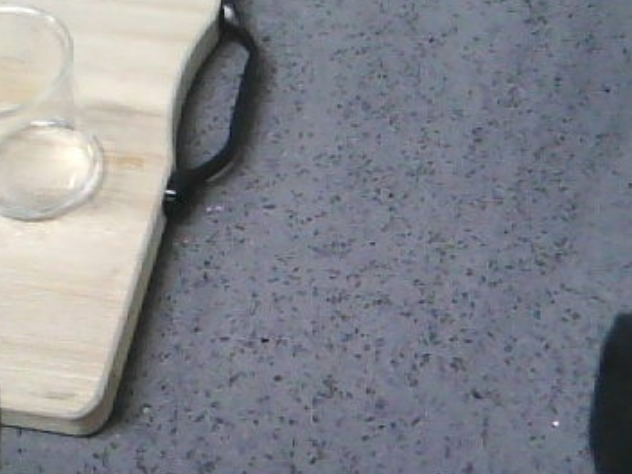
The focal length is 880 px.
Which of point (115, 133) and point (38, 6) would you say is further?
point (38, 6)

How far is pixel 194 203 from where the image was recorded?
33.0 cm

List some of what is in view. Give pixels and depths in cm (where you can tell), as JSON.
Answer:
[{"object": "black handle", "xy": [245, 99], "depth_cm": 34.7}, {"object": "beaker", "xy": [8, 108]}]

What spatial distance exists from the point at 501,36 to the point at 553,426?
17.5 centimetres

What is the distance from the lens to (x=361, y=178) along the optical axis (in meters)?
0.339

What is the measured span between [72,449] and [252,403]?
56mm

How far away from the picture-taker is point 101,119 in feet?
1.079

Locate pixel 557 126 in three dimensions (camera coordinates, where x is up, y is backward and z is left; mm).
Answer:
(45, -356, -98)

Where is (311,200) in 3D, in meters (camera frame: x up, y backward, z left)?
(0.014, -0.333, 0.002)

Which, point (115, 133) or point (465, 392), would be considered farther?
point (115, 133)

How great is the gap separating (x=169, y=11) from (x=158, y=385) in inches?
6.24

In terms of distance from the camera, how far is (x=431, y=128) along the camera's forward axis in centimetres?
35.3

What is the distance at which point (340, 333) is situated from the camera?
0.303 meters

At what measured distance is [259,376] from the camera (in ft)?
0.964

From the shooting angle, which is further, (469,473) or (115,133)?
(115,133)

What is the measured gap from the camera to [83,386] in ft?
0.885

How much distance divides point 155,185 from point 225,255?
0.117 ft

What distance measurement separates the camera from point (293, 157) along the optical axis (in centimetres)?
34.4
